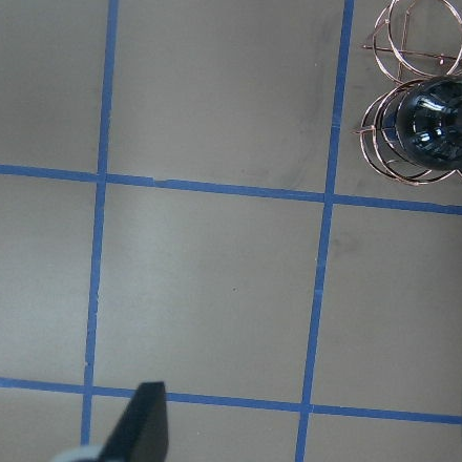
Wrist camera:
What three-part shift, in the hand's frame, reaches the basket @ (461, 50)?
Options: left: 165 mm, down: 175 mm, forward: 328 mm | left: 165 mm, up: 175 mm, forward: 328 mm | right: 165 mm, up: 175 mm, forward: 328 mm | right: 165 mm, down: 175 mm, forward: 328 mm
Answer: right: 165 mm, up: 175 mm, forward: 328 mm
How far does the bottle @ (453, 127) sit to either side of the jaws?
Options: left: 105 mm | right: 105 mm
Answer: right: 105 mm
How far past the fingertips, in the pointing direction, is the bottle @ (453, 127)?
Options: 174 mm | 257 mm
Answer: 174 mm
As the gripper's camera sees it, which way, up or down, to aim at the bottle @ (453, 127)?
Options: down | up
Answer: up
